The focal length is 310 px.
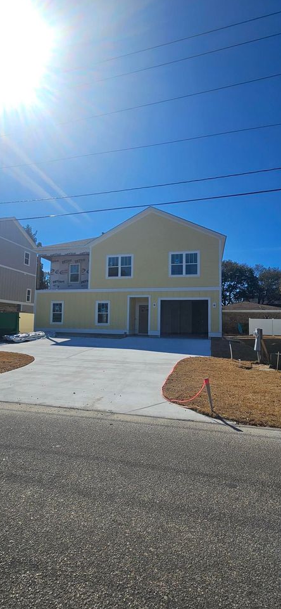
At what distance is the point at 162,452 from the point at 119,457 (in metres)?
0.53

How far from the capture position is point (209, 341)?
16.3m

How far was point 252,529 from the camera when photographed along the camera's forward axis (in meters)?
2.33

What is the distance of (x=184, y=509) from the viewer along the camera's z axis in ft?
8.33

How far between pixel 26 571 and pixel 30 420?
2.98 metres

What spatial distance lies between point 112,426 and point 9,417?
170cm

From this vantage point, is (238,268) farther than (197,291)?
Yes

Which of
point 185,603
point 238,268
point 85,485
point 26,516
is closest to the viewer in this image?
point 185,603

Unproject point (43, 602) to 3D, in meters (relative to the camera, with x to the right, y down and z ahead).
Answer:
(-0.54, 1.65, 1.70)

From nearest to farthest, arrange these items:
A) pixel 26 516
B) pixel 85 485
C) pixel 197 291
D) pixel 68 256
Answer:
pixel 26 516 < pixel 85 485 < pixel 197 291 < pixel 68 256

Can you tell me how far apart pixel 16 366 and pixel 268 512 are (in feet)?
27.0

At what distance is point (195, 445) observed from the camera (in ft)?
12.7

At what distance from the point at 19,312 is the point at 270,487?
19016mm

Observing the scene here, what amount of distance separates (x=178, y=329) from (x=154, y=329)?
5.22m

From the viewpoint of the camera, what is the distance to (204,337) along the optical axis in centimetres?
1878

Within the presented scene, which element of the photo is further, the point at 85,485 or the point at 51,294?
the point at 51,294

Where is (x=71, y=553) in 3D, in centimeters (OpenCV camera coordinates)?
(-47, 167, 206)

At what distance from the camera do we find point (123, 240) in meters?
19.9

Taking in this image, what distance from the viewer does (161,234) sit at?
1923 cm

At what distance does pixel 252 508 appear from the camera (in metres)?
2.57

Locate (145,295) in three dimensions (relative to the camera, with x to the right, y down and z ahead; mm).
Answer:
(291, -559, 18988)

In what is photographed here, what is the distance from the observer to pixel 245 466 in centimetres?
330
